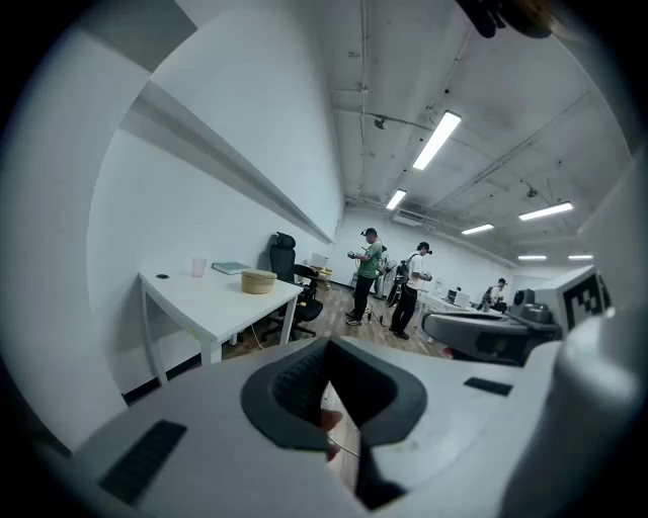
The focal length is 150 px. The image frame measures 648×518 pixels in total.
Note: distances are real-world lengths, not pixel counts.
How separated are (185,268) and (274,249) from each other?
919 millimetres

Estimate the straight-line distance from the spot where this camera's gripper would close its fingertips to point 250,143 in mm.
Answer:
1103

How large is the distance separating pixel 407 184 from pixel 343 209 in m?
2.568

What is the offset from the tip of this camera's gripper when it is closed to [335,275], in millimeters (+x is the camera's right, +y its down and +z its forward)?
(338, 519, 5561)

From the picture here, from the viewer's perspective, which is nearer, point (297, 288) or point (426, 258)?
point (297, 288)

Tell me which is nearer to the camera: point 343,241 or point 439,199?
point 439,199

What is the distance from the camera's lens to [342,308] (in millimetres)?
3344

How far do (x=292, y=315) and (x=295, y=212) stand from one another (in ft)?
4.800

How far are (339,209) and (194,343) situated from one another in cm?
479.6

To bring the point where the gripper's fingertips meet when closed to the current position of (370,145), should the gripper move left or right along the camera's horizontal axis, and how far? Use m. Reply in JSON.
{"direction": "right", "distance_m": 0.869}

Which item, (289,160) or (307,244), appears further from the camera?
(307,244)

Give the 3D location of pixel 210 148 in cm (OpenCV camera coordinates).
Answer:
(-67.2, -65.1, 63.2)

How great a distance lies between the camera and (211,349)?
347 millimetres

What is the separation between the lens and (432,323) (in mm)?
114

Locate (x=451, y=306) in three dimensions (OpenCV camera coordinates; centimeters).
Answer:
(217.0, 79.6, 216.5)

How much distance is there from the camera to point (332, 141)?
7.210 ft

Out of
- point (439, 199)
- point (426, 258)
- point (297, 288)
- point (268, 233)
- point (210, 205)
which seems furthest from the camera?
point (426, 258)

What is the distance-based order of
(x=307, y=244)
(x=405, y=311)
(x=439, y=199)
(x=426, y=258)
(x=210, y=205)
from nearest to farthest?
(x=210, y=205) → (x=405, y=311) → (x=307, y=244) → (x=439, y=199) → (x=426, y=258)

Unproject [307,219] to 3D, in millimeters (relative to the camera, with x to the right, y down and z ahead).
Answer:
(-302, -657, 2348)

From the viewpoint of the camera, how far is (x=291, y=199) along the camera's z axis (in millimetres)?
1509

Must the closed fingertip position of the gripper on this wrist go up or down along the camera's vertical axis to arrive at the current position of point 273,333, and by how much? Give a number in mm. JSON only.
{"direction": "down", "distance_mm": 822}

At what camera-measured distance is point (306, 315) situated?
142.5cm

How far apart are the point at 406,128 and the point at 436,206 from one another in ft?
10.442

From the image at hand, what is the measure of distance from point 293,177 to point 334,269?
14.711 ft

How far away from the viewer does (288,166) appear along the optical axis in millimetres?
1241

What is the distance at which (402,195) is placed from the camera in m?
3.399

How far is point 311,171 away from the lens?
1785 millimetres
